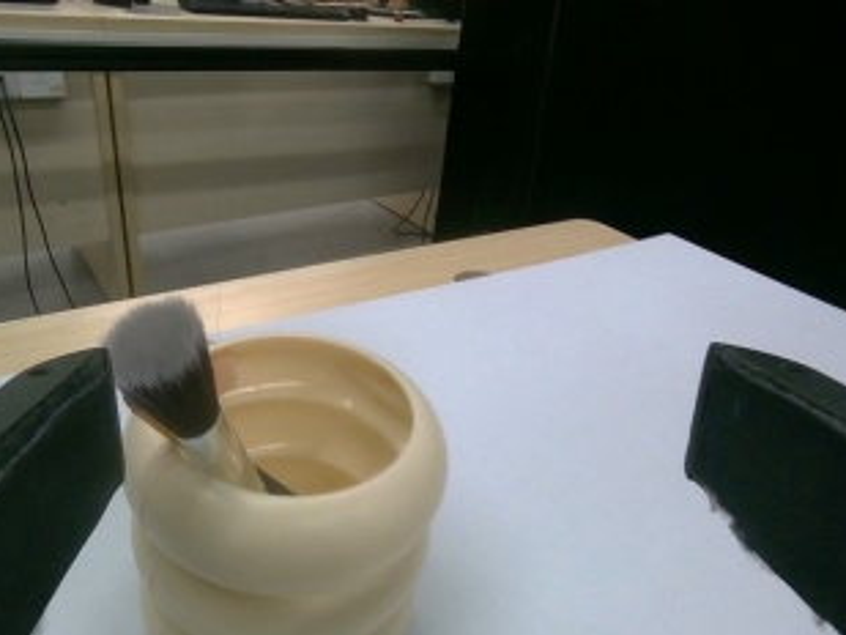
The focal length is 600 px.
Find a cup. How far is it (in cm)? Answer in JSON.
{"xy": [277, 573], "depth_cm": 15.7}
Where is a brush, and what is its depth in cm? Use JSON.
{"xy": [157, 340], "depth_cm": 12.5}
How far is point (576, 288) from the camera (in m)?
0.501
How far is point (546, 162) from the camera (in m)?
1.476
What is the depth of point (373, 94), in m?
1.643
